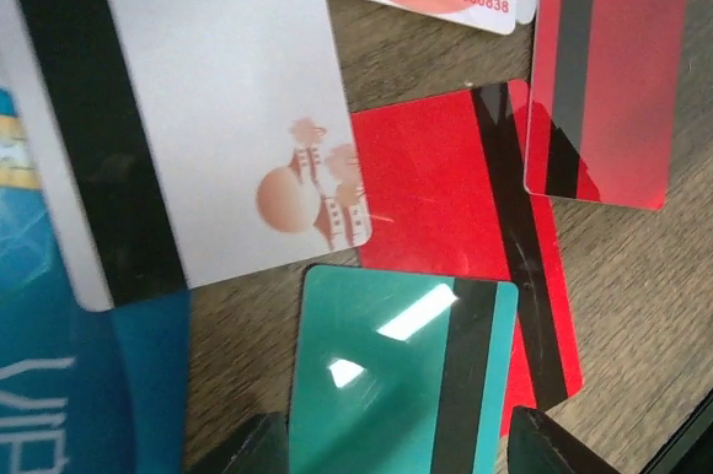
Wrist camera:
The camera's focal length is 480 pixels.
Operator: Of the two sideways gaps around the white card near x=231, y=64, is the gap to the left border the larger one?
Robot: no
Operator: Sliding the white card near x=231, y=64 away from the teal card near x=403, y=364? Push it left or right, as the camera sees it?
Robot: left
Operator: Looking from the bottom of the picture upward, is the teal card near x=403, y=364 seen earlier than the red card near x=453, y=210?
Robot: yes
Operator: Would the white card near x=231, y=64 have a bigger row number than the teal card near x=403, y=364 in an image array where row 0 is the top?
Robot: no
